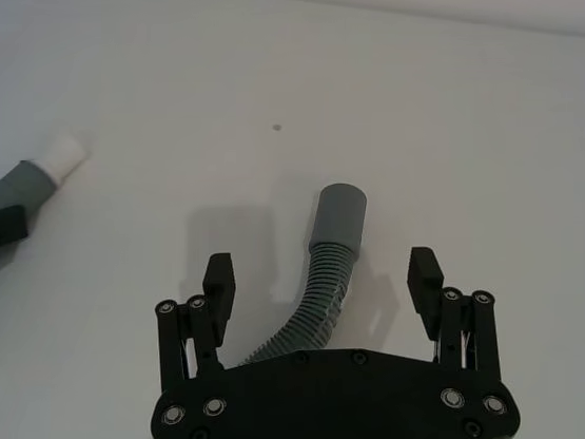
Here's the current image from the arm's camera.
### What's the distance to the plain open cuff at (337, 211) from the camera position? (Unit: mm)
Measured from the camera, the plain open cuff at (337, 211) is 237 mm away.

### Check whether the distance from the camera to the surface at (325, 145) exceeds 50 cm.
No.

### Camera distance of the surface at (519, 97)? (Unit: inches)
From the lens, the surface at (519, 97) is about 12.5 in away.

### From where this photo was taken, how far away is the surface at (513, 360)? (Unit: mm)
The range from the camera to the surface at (513, 360) is 221 mm.

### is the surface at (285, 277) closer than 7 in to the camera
No.

